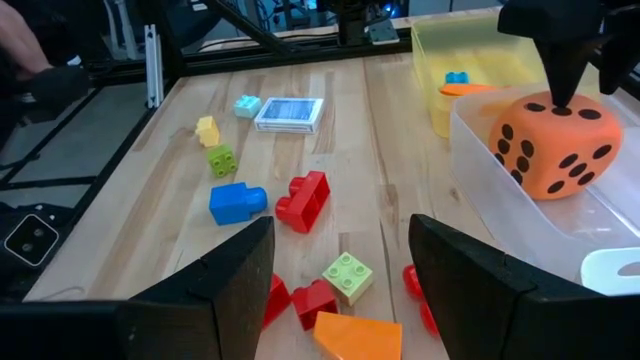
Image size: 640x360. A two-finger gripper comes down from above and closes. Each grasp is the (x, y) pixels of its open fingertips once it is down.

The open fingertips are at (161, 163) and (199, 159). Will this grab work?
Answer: No

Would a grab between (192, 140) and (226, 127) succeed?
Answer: Yes

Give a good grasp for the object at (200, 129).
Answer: [[196, 138], [224, 135]]

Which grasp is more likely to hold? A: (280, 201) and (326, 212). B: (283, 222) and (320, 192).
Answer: A

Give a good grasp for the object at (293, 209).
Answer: [[273, 201], [332, 214]]

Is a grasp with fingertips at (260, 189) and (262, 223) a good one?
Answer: Yes

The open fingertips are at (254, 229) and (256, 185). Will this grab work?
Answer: Yes

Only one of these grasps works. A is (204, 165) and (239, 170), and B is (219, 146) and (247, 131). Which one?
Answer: A

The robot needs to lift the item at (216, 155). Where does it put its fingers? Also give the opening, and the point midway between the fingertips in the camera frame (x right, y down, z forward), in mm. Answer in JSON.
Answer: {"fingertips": [[204, 171], [242, 157]], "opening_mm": 52, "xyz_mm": [-125, -19, 430]}

